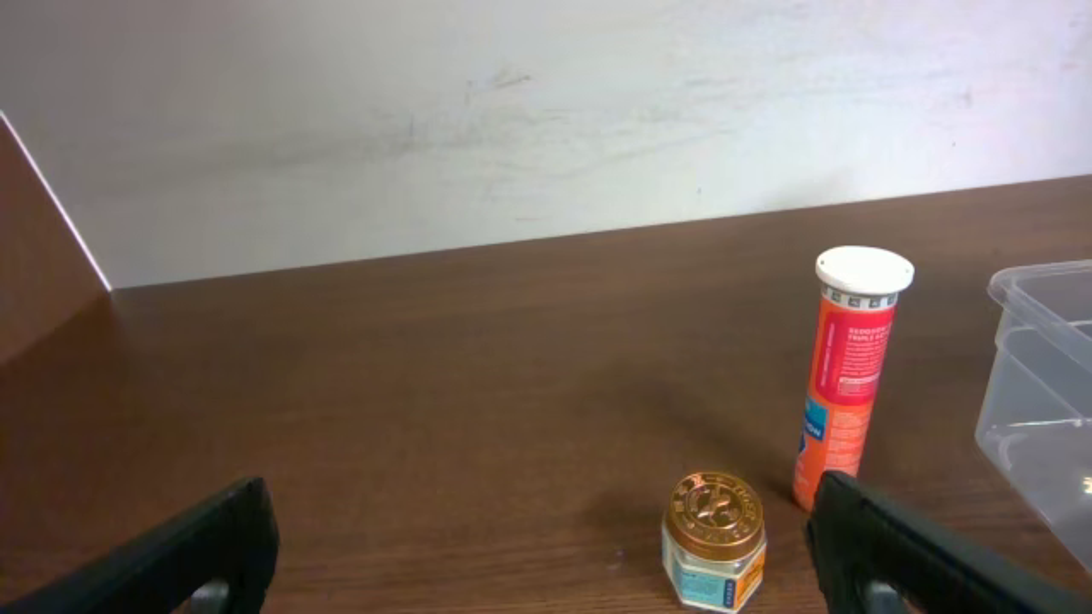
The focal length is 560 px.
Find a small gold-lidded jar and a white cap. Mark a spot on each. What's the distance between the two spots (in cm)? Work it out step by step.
Small gold-lidded jar: at (714, 529), depth ≈ 21.9 cm
White cap: at (871, 272), depth ≈ 21.9 cm
Offset in the image plane ≈ 12.0 cm
Depth offset = 21.9 - 21.9 = 0.0 cm
Straight-line distance = √(offset in the image plane² + depth offset²) = √(12.0² + 0.0²) = 12.0 cm
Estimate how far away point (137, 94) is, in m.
0.57
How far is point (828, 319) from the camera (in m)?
0.23
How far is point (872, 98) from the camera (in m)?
0.56
